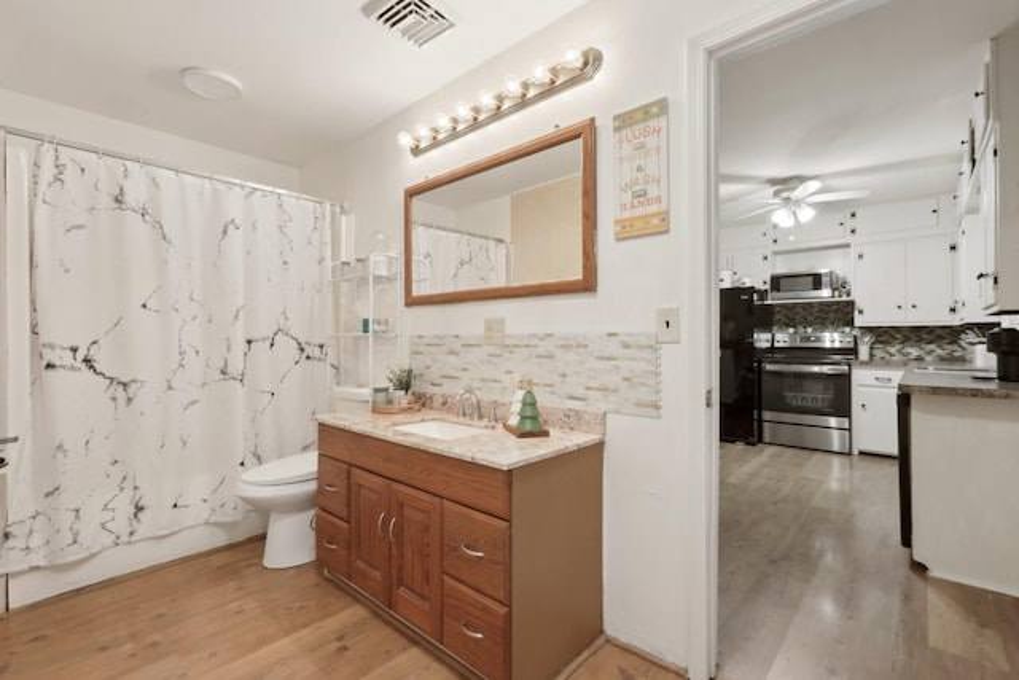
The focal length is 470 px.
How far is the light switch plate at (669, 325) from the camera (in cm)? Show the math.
Edge pixels: (668, 307), (668, 344)
Actual size ~ 12.5 cm
Apparent size = 344 - 307 = 37 px
Distance from the camera = focal length * actual size / apparent size = 470 * 12.5 / 37 = 158.8 cm
